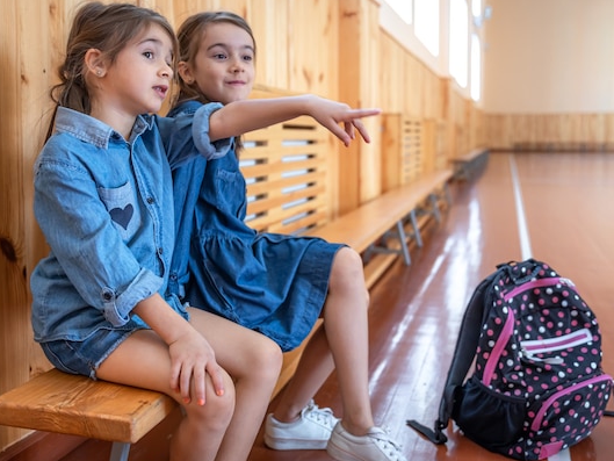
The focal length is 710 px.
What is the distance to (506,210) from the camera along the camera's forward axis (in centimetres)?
756

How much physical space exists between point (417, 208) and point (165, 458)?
5478 millimetres

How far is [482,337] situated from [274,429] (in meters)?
0.67

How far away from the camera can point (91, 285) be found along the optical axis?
4.45 ft

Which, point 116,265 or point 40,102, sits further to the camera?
point 40,102

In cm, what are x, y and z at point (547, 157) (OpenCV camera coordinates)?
(652, -198, 1918)

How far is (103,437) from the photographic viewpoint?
4.19 ft

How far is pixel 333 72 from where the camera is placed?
477 centimetres

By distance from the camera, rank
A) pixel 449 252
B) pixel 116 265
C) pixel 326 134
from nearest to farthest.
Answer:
pixel 116 265 → pixel 326 134 → pixel 449 252

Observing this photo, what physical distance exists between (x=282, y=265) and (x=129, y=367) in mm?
572

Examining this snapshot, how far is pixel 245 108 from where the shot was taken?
1.57m

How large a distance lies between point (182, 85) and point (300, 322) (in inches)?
29.0

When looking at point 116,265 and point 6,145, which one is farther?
point 6,145

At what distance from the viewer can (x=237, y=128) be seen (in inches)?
62.8

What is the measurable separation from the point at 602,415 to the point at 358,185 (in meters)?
3.01

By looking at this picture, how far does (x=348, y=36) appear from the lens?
4.83 metres

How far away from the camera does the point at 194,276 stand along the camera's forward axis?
5.96 ft

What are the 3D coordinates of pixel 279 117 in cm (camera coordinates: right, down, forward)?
(-6, -24, 155)

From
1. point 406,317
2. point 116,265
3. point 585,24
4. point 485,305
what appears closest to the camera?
point 116,265

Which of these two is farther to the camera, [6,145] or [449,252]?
[449,252]

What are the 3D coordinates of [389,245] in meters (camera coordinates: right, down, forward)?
(0.64, 0.12, 5.53)

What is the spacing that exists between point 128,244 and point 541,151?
74.6 feet

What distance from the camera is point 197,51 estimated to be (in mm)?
1935
